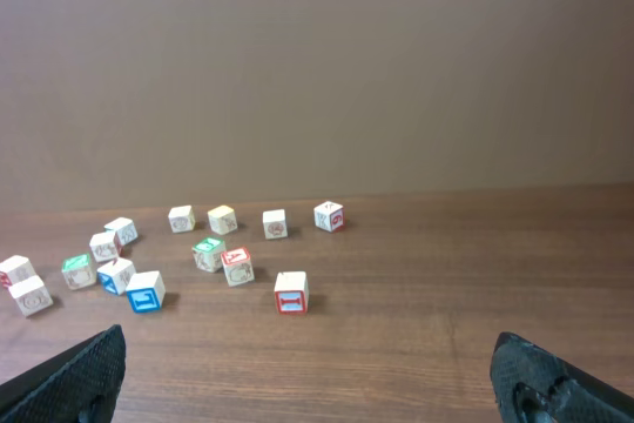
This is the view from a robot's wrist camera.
<question>To grab the red-faced cube seen at 235,259, do I steer left or right?</question>
<answer>left</answer>
<question>In the direction the gripper is pointing, how far off is the red-faced cube seen at 235,259? Answer in centimeters.</question>
<answer>30.0</answer>
